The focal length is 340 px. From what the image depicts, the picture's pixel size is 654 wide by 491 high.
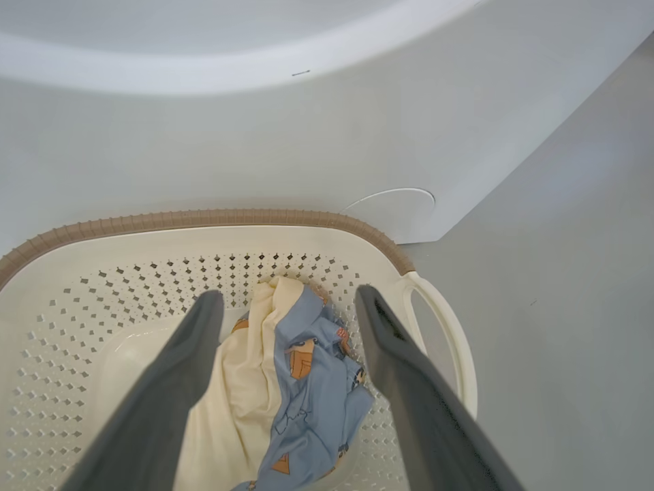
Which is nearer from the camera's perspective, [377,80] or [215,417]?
[377,80]

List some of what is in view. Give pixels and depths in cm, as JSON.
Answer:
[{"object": "basket", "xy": [191, 219], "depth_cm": 22.4}, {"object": "clothes", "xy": [300, 382], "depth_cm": 27.2}, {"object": "washing machine", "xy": [137, 149], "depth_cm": 18.4}]

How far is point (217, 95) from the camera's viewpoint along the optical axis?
0.558 ft

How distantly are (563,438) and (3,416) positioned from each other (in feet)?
1.58

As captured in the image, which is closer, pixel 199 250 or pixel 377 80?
pixel 377 80

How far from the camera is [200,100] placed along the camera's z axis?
169 millimetres

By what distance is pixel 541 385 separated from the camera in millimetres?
381

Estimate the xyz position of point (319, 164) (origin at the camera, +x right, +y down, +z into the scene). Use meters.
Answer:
(-0.006, -0.057, 0.239)

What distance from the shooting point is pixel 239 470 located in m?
0.24

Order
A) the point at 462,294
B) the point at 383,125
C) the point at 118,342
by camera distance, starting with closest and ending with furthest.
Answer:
the point at 383,125 < the point at 118,342 < the point at 462,294

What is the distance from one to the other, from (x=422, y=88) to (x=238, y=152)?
11.6cm

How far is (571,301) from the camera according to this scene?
1.438ft

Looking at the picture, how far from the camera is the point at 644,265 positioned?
49.6 centimetres

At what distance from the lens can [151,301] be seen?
28.9 cm

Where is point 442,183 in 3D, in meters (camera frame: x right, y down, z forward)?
(0.101, -0.055, 0.306)

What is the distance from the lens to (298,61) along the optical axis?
172mm

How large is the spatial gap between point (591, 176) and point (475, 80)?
485mm

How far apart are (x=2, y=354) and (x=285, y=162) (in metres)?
0.21
